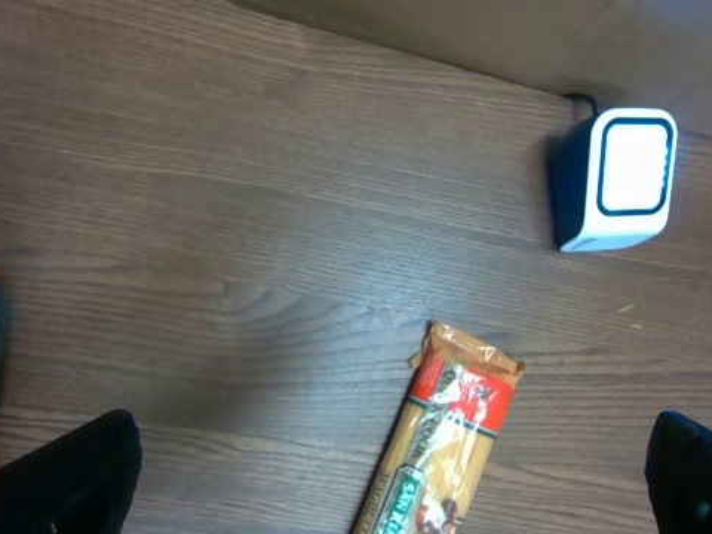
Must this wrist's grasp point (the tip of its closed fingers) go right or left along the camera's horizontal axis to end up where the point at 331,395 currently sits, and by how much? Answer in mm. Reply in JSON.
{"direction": "left", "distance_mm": 26}

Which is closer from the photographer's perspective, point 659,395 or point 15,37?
point 15,37

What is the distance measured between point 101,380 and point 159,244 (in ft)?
0.393

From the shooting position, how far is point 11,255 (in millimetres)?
405

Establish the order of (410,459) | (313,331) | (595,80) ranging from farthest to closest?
1. (595,80)
2. (313,331)
3. (410,459)

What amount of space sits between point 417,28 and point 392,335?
0.290 metres

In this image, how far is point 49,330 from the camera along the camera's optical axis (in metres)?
0.402

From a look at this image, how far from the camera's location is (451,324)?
44.9cm

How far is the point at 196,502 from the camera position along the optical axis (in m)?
0.399

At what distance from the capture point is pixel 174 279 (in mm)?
420

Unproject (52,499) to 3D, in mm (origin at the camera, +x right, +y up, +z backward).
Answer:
(-46, -36, -76)

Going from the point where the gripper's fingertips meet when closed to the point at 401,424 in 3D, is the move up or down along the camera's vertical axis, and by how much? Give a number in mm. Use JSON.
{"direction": "down", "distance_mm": 103}

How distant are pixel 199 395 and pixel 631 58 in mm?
489

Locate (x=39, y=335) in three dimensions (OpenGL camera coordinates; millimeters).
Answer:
(-253, -55, -400)

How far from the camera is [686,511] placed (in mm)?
77

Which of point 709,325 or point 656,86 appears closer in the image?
point 656,86

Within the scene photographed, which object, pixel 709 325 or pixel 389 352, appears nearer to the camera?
pixel 389 352

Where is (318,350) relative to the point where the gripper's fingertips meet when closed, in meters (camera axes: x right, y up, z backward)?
(-0.038, -0.040, -0.334)

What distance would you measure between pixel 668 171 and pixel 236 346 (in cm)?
41.4

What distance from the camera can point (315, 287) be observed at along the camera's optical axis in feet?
1.430

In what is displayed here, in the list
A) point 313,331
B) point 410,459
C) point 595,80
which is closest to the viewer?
point 410,459

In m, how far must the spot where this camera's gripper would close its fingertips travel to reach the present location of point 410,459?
0.335

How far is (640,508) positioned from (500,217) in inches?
12.50

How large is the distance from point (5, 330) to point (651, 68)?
60.4 cm

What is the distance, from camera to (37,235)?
41.0 centimetres

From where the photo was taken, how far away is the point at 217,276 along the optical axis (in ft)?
1.395

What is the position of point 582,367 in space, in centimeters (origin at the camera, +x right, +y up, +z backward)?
(22.4, -9.9, -46.2)
